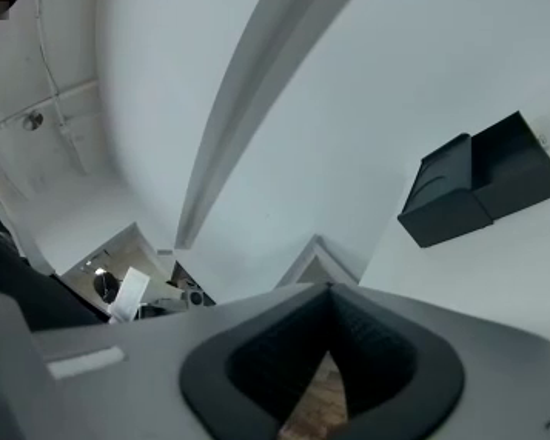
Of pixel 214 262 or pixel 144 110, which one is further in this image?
pixel 214 262

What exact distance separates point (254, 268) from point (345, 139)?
145.8 cm

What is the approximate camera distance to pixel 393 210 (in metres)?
0.787

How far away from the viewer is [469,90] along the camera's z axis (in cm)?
39.0

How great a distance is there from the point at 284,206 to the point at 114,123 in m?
2.122

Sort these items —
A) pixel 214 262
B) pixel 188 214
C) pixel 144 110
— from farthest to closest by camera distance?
pixel 214 262 > pixel 188 214 > pixel 144 110

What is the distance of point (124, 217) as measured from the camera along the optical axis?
10.481 feet

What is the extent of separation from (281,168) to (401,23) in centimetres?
75.2

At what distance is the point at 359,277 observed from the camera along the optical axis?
1166mm

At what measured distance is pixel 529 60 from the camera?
24.3cm

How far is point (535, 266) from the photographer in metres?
0.156

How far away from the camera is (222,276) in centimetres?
275.7

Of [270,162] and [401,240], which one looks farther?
[270,162]

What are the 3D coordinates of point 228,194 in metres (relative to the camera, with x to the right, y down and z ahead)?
(-0.300, -0.158, 1.517)

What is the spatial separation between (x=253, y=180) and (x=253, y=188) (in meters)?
0.056

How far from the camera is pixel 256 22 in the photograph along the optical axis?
55.3 cm

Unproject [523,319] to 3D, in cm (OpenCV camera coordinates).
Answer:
(22.5, 11.3, 14.3)

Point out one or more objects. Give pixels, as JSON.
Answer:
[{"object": "box", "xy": [481, 182]}]
